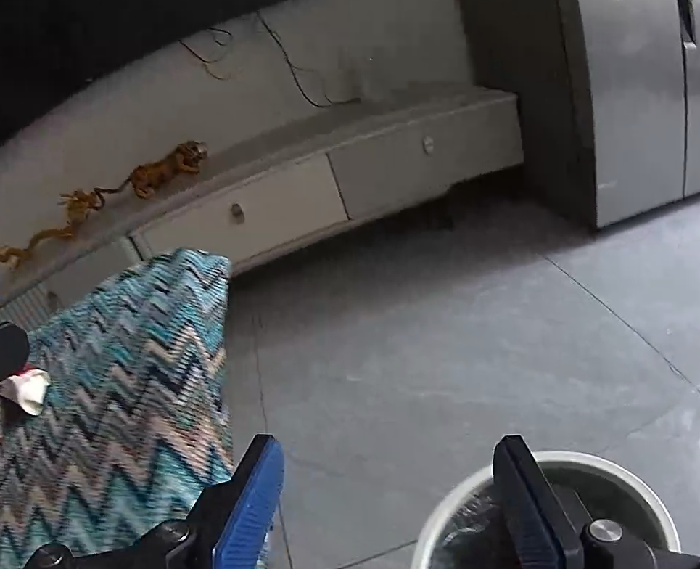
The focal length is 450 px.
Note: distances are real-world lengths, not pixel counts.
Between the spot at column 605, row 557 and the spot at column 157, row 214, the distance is 125.4 cm.
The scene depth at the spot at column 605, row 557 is 6.0 cm.
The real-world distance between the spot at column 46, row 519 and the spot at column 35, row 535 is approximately 1.7 cm.
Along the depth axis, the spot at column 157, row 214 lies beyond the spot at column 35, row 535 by 91.5 cm.
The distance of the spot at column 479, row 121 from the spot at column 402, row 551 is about 112.7 cm.
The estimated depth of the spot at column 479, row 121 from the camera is 121.7 cm.
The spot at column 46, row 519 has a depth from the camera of 23.9 cm.
